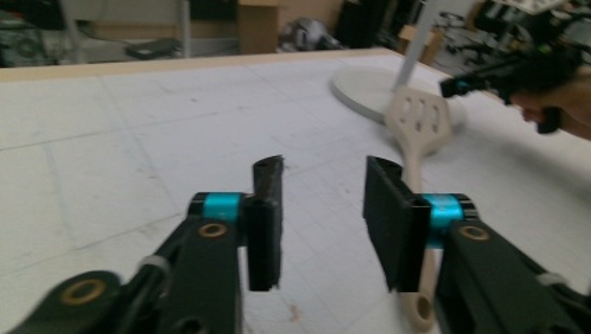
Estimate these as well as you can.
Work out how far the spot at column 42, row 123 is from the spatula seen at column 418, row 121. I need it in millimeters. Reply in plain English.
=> distance from the spot at column 42, row 123 to the spatula seen at column 418, row 121 is roughly 387 mm
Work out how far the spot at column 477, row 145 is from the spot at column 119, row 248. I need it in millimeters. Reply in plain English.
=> distance from the spot at column 477, row 145 to the spot at column 119, row 248 is roughly 411 mm
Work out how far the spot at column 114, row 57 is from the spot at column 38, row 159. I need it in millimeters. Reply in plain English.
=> distance from the spot at column 114, row 57 to the spot at column 38, row 159 is roughly 2126 mm
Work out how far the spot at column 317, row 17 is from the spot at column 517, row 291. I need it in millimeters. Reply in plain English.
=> distance from the spot at column 317, row 17 to the spot at column 517, row 291 is roughly 3379 mm
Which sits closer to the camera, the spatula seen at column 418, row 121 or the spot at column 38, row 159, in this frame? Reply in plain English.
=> For the spatula seen at column 418, row 121 versus the spot at column 38, row 159, closer to the camera is the spot at column 38, row 159.
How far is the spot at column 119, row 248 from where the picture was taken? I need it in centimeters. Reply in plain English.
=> In camera coordinates, the spot at column 119, row 248 has a depth of 18.8 cm.
